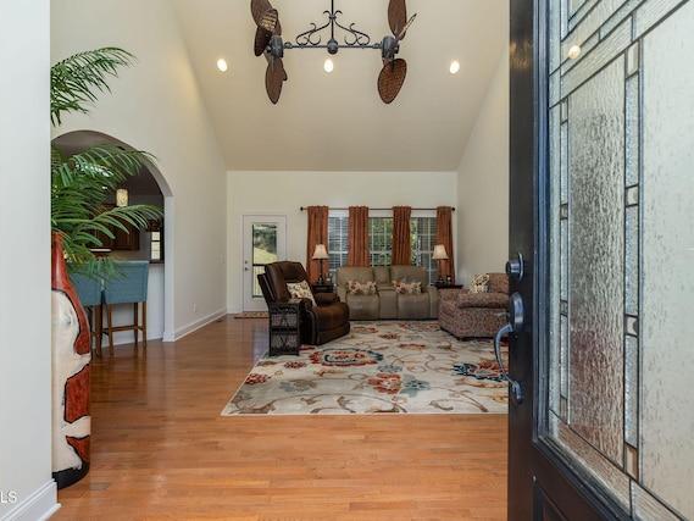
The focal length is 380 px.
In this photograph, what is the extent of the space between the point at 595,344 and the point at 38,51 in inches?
85.4

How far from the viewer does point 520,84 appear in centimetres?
89

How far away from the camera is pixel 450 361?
383 cm

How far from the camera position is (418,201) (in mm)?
7677

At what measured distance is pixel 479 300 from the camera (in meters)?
4.74

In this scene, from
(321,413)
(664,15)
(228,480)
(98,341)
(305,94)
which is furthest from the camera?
(305,94)

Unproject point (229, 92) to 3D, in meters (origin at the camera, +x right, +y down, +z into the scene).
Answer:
(-1.83, -2.63, 5.87)

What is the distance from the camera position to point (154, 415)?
2.51 m

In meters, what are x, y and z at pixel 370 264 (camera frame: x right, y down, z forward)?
(0.47, 0.07, 7.64)

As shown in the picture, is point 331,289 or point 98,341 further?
point 331,289

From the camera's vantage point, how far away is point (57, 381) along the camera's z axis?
171cm

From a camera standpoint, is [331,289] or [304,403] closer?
[304,403]

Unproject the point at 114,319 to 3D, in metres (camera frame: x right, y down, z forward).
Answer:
(-2.76, 0.69, 4.42)

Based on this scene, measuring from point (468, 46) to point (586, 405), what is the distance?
19.6ft

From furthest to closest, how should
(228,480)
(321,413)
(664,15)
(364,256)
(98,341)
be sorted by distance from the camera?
(364,256) → (98,341) → (321,413) → (228,480) → (664,15)

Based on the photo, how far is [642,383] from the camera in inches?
23.6

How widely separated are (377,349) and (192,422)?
2.38 m

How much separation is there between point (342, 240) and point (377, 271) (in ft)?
3.36

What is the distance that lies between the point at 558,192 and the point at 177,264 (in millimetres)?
4898

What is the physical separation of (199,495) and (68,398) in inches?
30.0

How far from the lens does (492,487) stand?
1.73 metres

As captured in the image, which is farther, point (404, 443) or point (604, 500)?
point (404, 443)

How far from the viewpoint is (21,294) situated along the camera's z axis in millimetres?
1452
